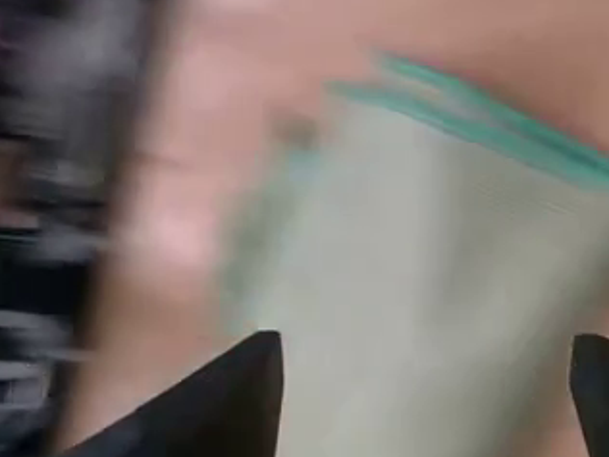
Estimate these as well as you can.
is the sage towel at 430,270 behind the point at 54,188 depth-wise no
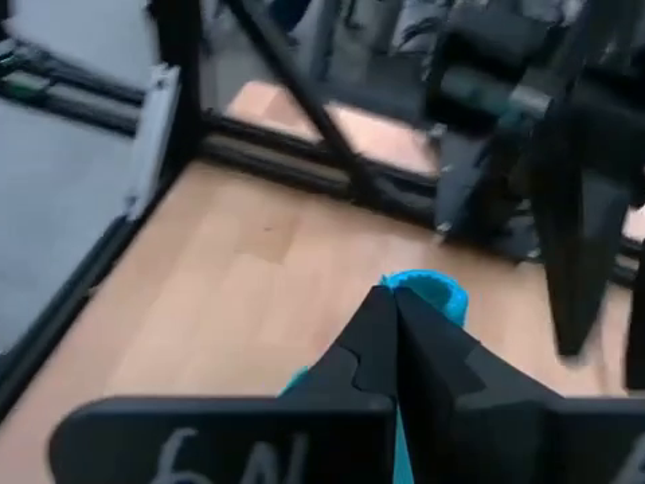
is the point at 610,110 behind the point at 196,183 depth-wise no
